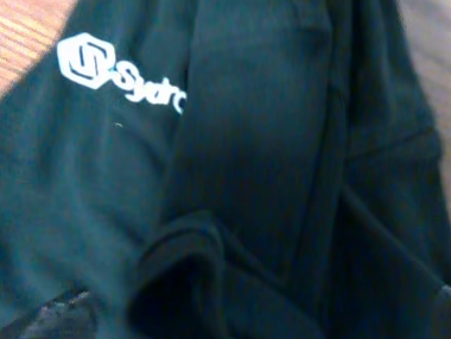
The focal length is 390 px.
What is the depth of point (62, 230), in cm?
15.1
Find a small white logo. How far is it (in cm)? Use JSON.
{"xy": [90, 68], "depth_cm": 16.2}
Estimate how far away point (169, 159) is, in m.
0.154
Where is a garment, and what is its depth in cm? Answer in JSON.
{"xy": [194, 175], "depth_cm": 14.9}
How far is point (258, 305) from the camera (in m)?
0.135
